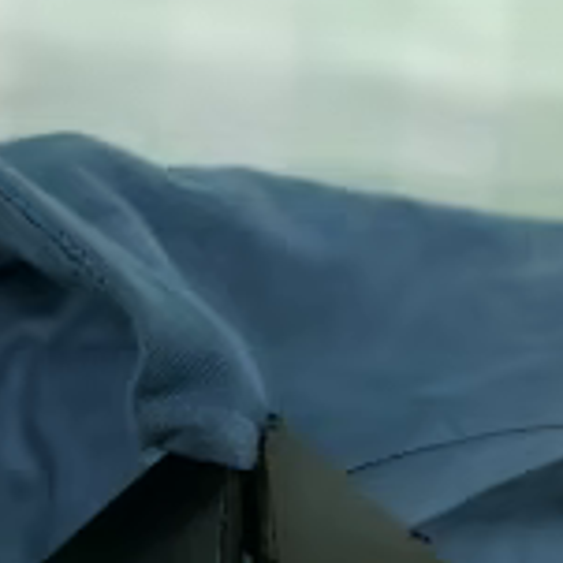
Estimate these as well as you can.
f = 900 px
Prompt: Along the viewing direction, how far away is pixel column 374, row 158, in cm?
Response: approximately 26.6 centimetres

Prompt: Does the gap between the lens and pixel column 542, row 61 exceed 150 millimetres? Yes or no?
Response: yes

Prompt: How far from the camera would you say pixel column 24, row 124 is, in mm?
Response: approximately 219 millimetres

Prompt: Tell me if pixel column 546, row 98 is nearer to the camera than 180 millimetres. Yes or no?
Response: no

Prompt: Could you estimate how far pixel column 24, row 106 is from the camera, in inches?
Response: approximately 8.6 inches

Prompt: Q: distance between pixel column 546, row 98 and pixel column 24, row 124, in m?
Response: approximately 0.166 metres

